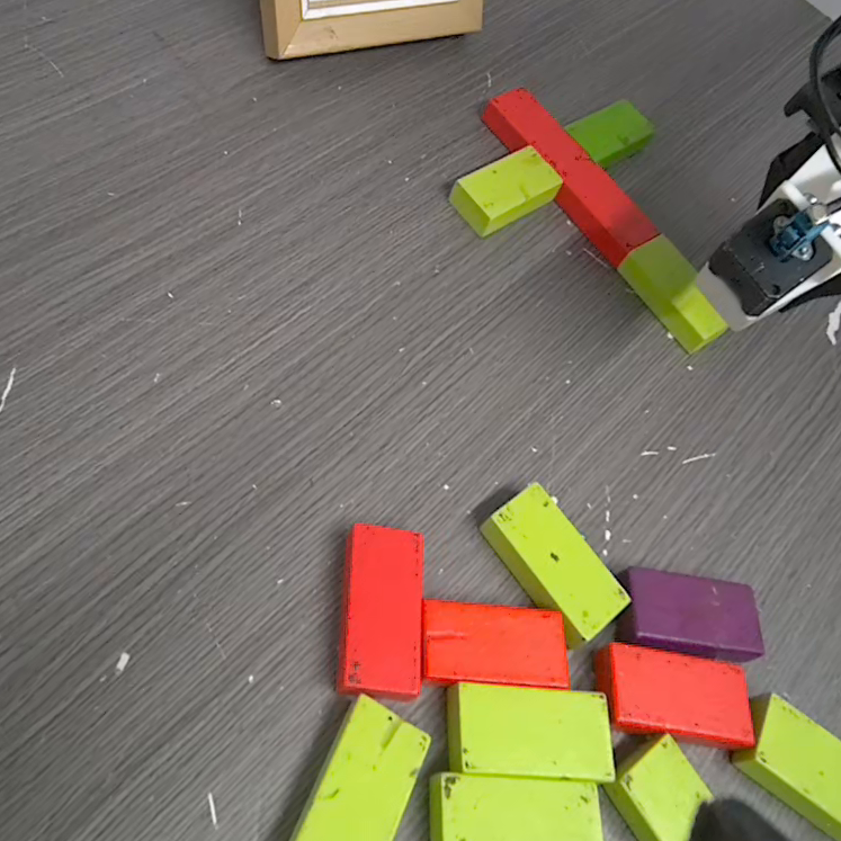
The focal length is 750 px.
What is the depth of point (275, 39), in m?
0.432
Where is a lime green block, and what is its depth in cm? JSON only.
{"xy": [823, 779], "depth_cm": 29.0}
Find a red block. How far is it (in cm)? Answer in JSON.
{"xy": [673, 695], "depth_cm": 29.2}
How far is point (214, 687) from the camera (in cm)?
27.5
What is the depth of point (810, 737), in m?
0.297
